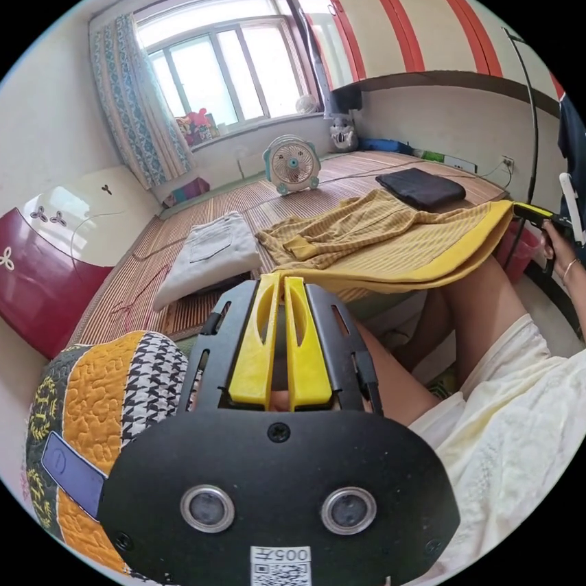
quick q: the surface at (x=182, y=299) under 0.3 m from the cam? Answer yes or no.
no
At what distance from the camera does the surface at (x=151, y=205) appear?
1.248 m
